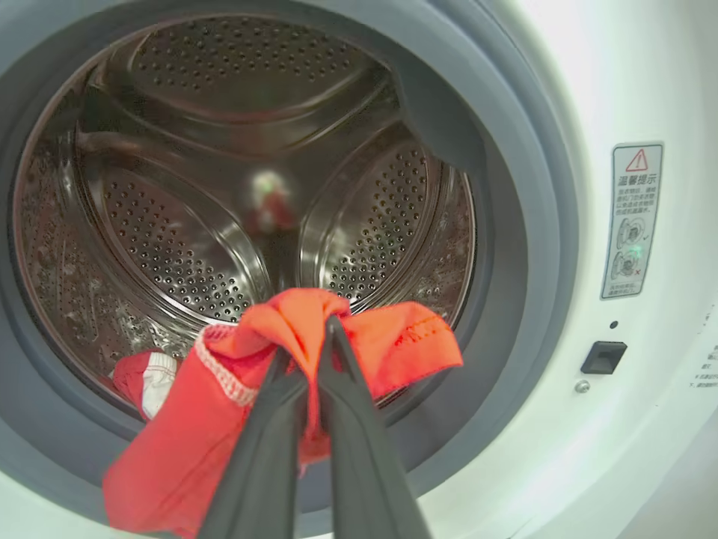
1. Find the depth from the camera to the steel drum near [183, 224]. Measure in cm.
That's 49.4 centimeters.
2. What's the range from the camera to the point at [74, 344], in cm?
That's 25.5 centimeters.
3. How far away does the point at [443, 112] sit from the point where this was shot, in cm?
It's about 18.4 centimeters away.
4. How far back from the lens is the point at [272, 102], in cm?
Looks like 43.5 centimeters.
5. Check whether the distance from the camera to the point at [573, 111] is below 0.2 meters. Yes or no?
yes
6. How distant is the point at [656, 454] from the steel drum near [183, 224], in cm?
Estimated: 53.9 centimeters.
